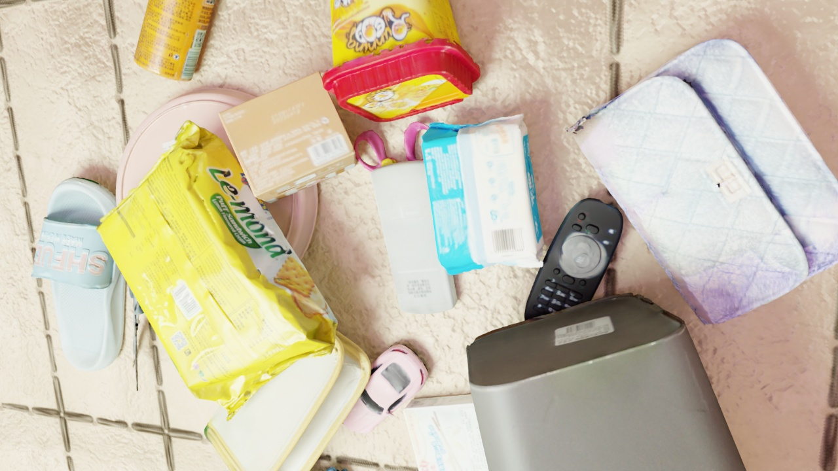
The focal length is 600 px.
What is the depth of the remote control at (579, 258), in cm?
53.3
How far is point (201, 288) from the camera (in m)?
0.529
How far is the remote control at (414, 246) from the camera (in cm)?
57.2
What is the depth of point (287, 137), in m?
0.506
